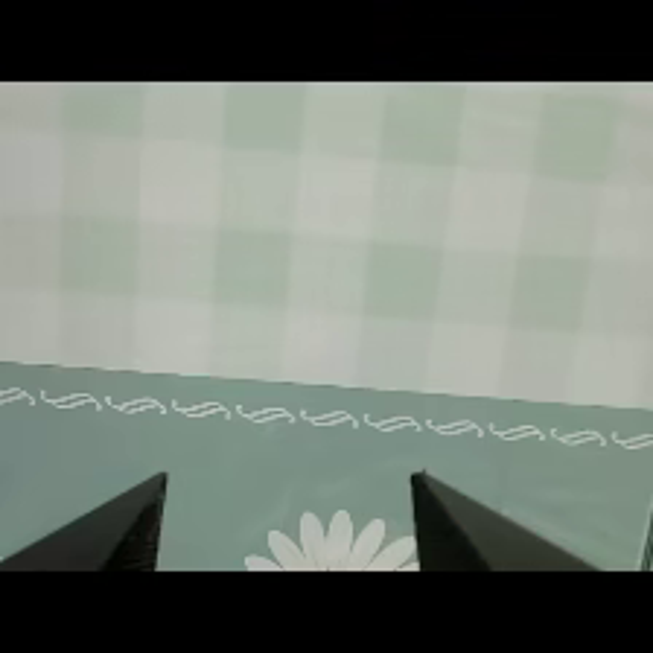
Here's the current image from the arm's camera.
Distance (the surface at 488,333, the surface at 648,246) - 9.8 centimetres
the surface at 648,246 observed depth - 36.5 centimetres
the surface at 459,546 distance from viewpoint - 16.1 centimetres
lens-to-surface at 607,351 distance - 37.7 centimetres
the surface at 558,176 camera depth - 35.5 centimetres
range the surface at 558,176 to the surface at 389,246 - 9.6 centimetres
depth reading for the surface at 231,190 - 34.7 centimetres
